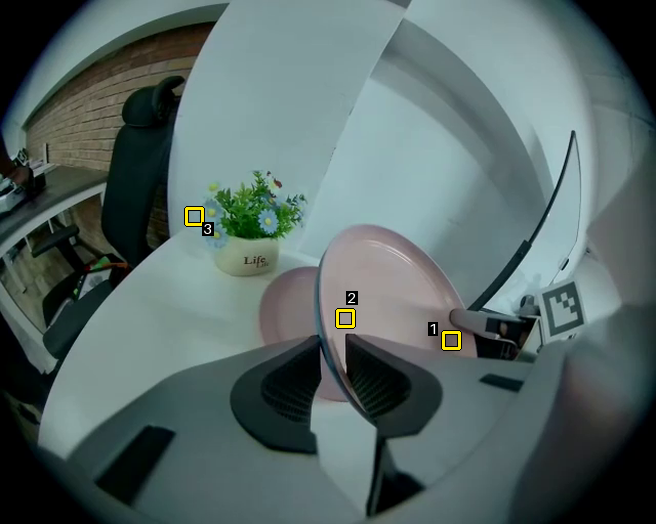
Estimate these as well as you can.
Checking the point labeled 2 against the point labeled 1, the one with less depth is the point labeled 2.
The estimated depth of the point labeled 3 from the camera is 0.323 m.
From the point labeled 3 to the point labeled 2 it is 0.455 m.
